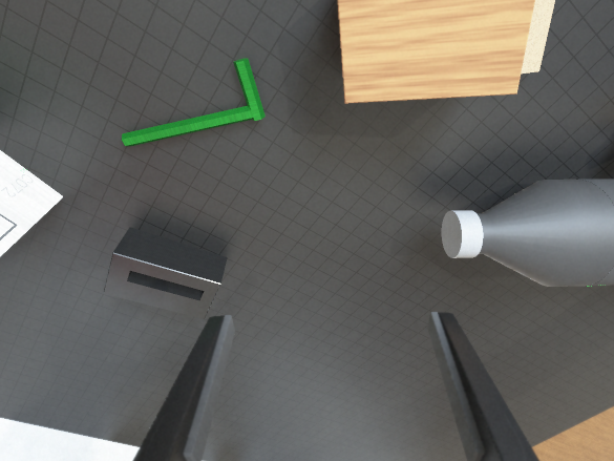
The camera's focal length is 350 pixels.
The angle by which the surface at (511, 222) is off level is 64 deg.
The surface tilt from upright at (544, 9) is 90 deg.
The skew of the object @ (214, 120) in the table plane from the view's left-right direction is 13 deg.
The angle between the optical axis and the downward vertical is 36 deg.
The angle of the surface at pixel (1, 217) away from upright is 0 deg.
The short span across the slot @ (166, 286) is 11 mm.
